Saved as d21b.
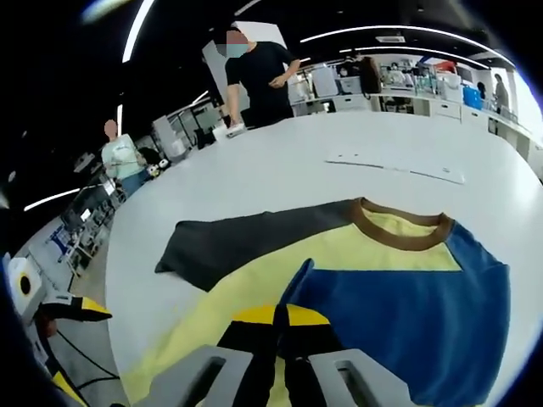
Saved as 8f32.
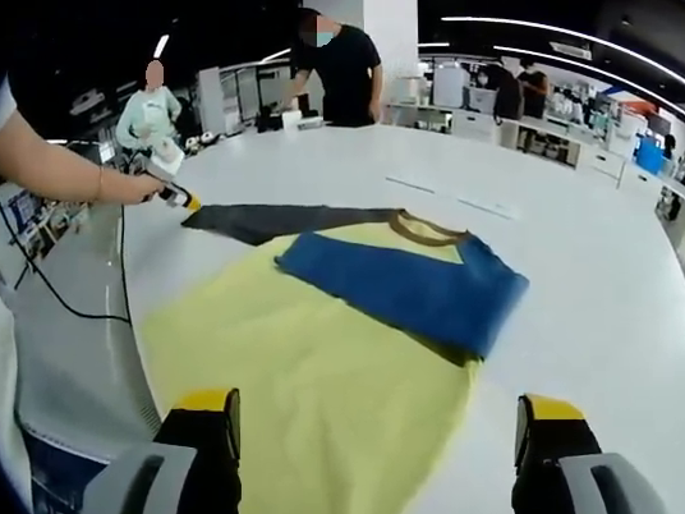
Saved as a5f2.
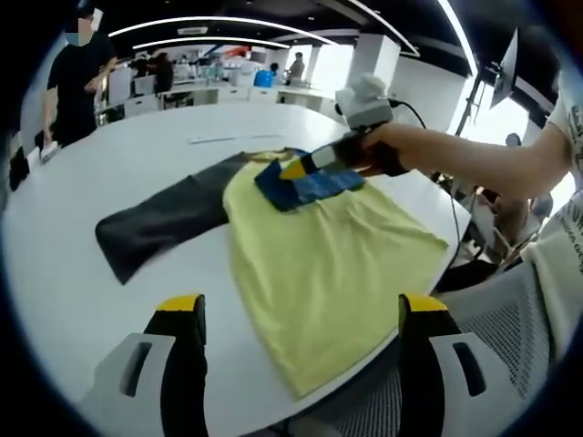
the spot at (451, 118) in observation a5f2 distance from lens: 283.1 cm
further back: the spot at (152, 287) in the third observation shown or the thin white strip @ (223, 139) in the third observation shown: The thin white strip @ (223, 139) in the third observation shown
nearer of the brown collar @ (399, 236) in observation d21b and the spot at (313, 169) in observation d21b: The brown collar @ (399, 236) in observation d21b
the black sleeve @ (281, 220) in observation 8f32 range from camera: 47.3 cm
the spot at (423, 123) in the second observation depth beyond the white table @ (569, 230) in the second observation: 240.1 cm
